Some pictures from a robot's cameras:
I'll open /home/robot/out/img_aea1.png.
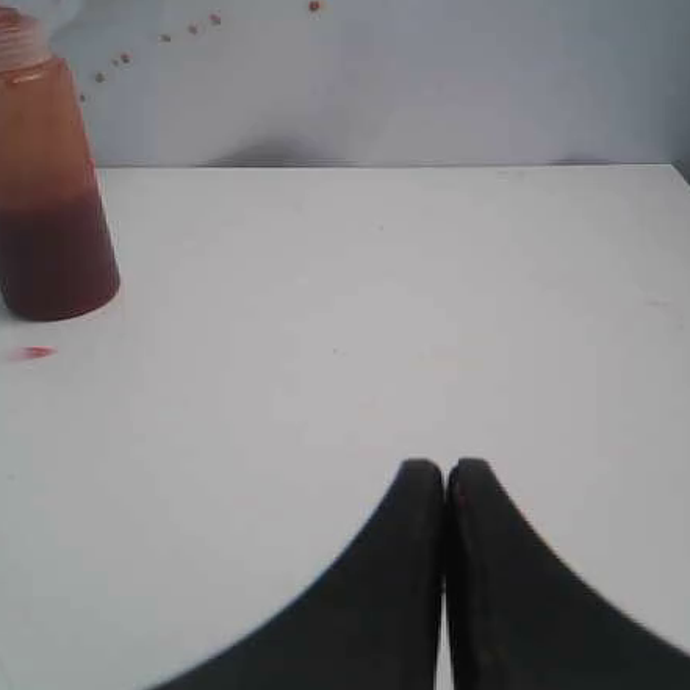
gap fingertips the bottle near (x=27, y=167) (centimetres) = 37
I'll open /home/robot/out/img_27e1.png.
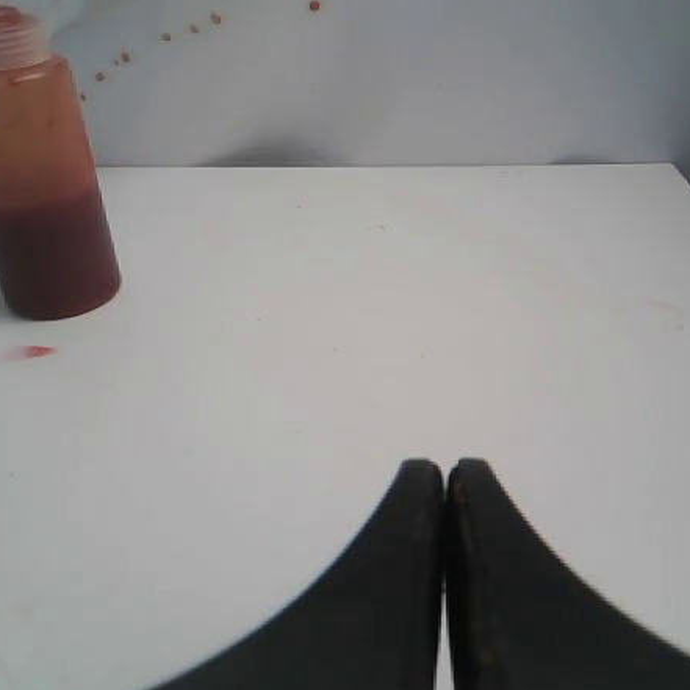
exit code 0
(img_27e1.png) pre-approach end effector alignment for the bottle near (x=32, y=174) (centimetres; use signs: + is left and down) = [+20, -1]
